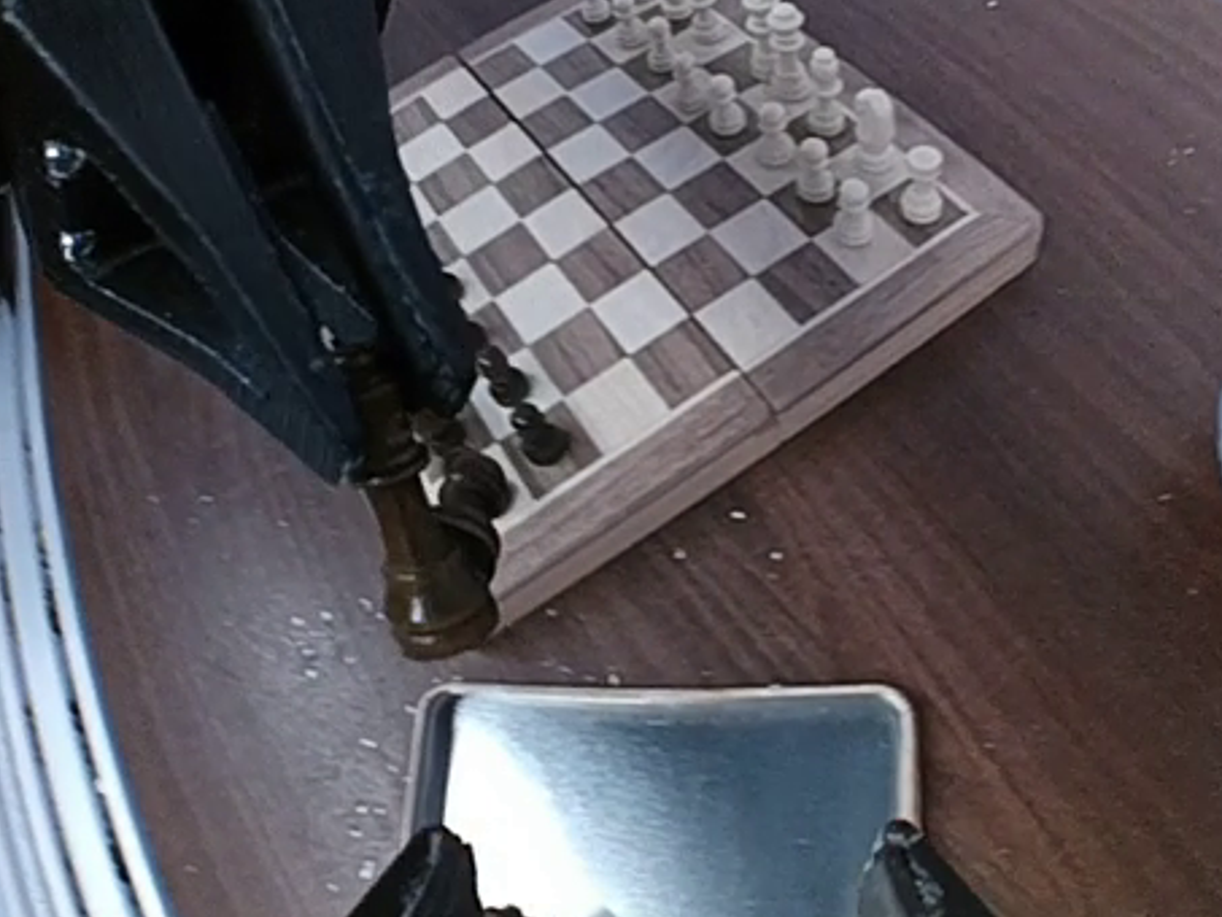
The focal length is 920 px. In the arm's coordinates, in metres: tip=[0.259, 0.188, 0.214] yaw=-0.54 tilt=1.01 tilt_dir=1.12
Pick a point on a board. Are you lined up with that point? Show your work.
Board: at (813, 289)
Spot straight below the gripper: (764, 901)
Error right in the image ≈ 0.035 m
Error up in the image ≈ 0.217 m
Image right, in the arm's axes = (cos(yaw), sin(yaw)) = (cos(-0.54), sin(-0.54)) = (0.858, -0.514)
Image up, in the arm's axes = (-sin(yaw), cos(yaw)) = (0.514, 0.858)
Move = error right · image right + error up · image up = 0.035 · (0.858, -0.514) + 0.217 · (0.514, 0.858) = (0.142, 0.168) m
Target = tip + move = (0.259, 0.188) + (0.142, 0.168) = (0.401, 0.356) m
Distance to move = √(0.142² + 0.168²) = 0.220 m
Lined up (within 0.02 m)? 0.220 ≥ 0.02, so no
